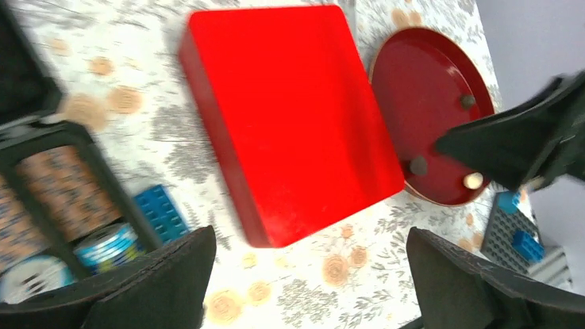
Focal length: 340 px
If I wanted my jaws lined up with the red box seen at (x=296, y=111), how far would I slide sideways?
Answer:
Best guess: 2.0 cm left.
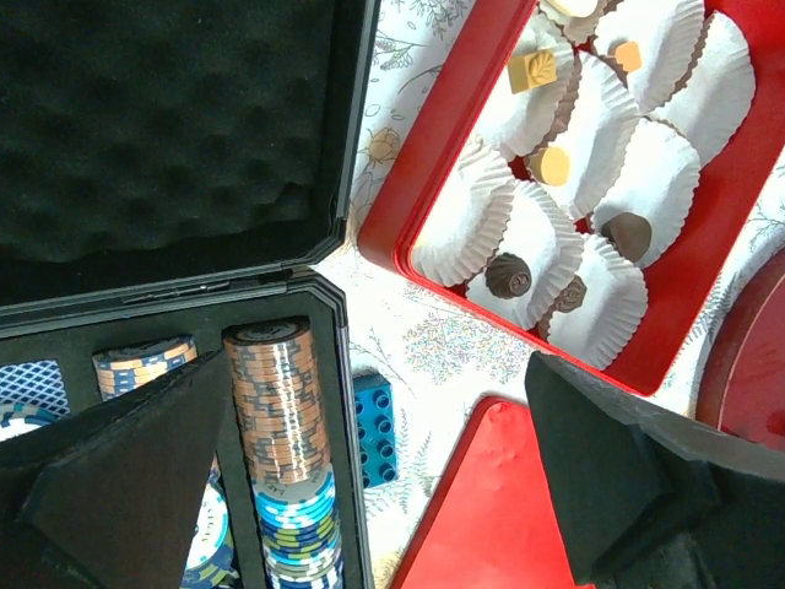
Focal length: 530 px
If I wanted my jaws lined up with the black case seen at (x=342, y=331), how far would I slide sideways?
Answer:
Best guess: 1.9 cm left.
